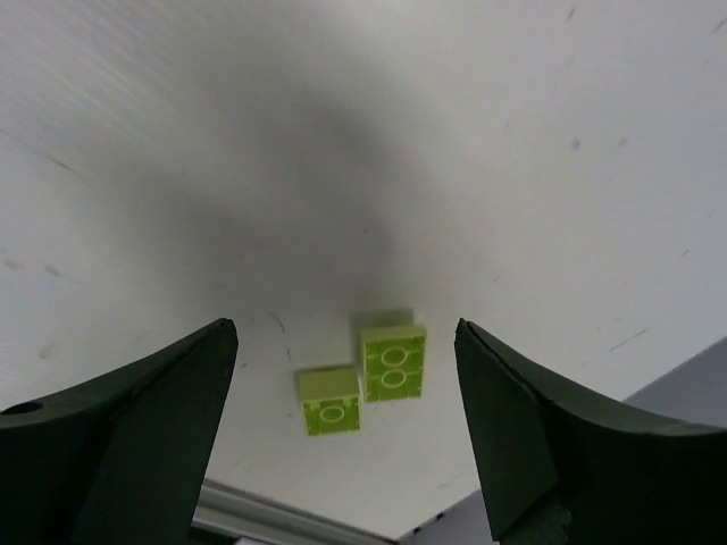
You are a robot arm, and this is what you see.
### Along the gripper's forward direction, how far do the fingertips have left to the lime brick @ x=392, y=351?
It's 3.0 cm.

### Identify whether the lime brick @ x=392, y=351 is left or right of the gripper in the image.
That's right.

